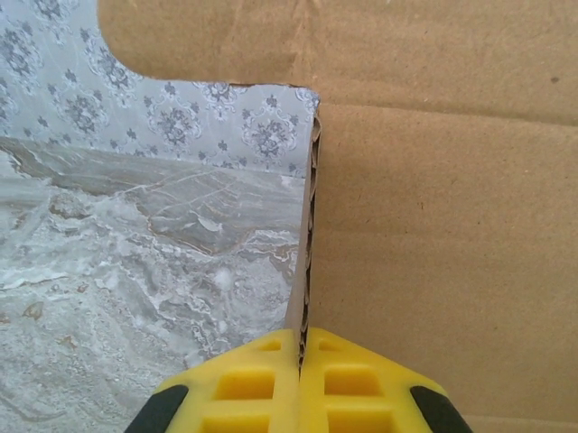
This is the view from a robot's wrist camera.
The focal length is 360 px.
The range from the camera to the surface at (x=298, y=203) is 39 cm.
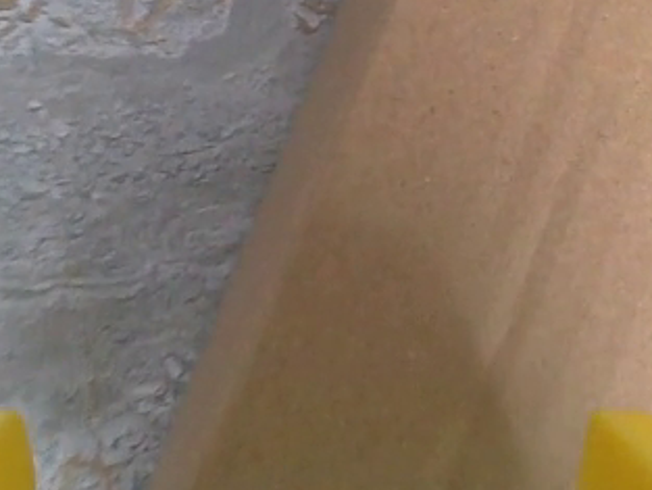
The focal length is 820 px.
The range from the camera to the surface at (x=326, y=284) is 10 cm.
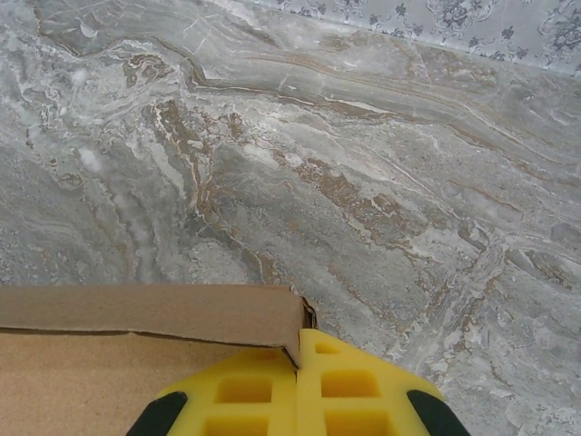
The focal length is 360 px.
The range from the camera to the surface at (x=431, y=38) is 40 cm.
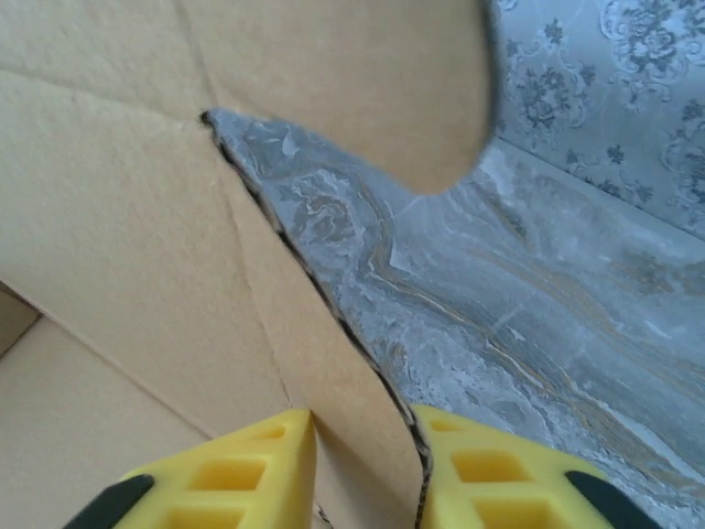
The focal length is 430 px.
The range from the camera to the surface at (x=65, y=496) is 24 cm.
